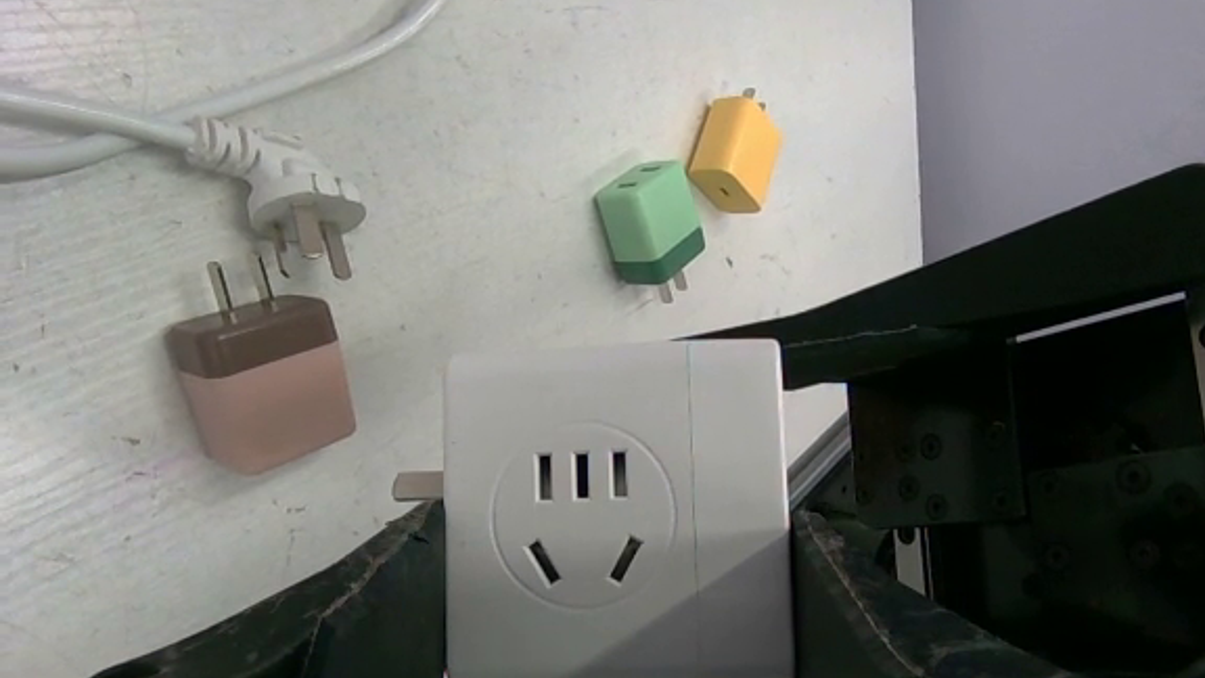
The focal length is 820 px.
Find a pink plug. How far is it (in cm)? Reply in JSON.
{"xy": [260, 377], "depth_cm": 23.5}
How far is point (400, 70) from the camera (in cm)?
28.4
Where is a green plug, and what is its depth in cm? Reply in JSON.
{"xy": [653, 227], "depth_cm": 36.4}
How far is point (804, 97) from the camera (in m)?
0.496
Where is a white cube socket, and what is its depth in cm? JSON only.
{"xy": [618, 513], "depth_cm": 13.4}
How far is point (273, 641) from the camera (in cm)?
8.3
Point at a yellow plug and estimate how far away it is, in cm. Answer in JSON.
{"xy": [735, 151], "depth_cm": 40.4}
